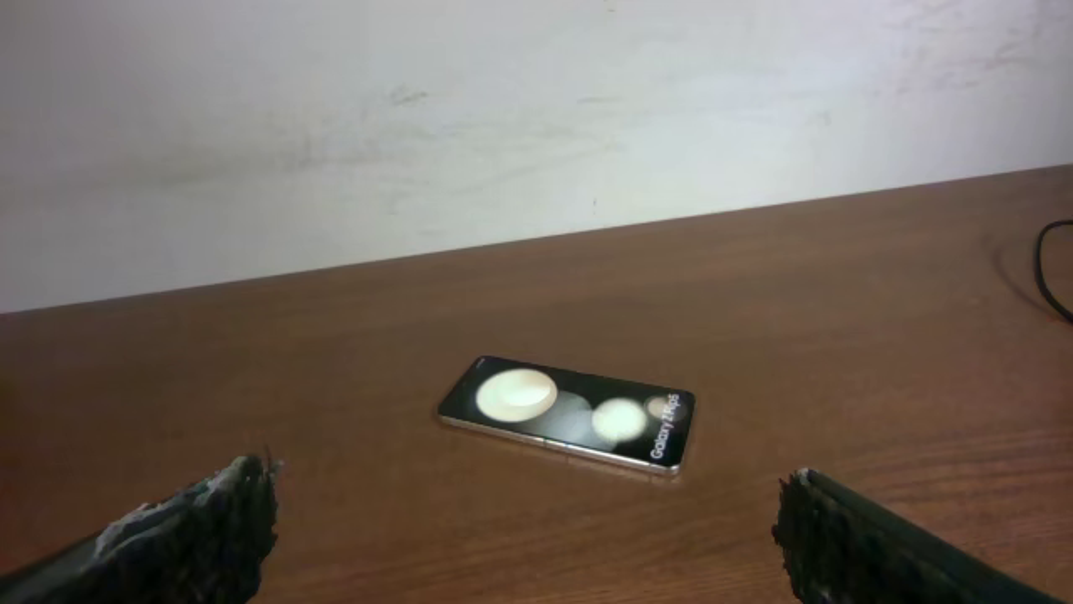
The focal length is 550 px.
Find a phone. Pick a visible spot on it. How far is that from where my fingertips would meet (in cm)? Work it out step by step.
Where the fingertips would meet: at (531, 495), depth ≈ 9.5 cm
Phone: at (612, 420), depth ≈ 34.9 cm
Ahead = object depth − fingertip depth = 34.9 − 9.5 = 25.4 cm
Right of the fingertips ≈ 4.9 cm
Down from the fingertips ≈ 4.1 cm
Total distance = √(ahead² + right² + down²) = √(25.4² + 4.9² + 4.1²) = 26.2 cm
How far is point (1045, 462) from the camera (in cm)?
29.5
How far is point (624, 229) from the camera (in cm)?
63.6
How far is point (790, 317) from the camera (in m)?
0.442
